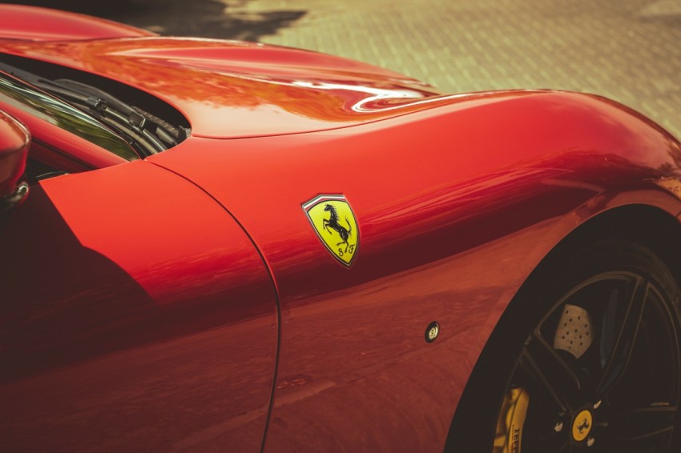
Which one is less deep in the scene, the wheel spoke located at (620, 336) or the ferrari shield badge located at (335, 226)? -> ferrari shield badge
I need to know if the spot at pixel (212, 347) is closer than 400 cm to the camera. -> Yes.
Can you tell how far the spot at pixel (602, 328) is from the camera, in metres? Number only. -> 2.090
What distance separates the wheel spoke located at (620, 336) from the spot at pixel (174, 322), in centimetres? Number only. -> 86.5
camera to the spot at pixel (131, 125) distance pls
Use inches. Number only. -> 76.8
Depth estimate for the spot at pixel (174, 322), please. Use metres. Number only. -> 1.572
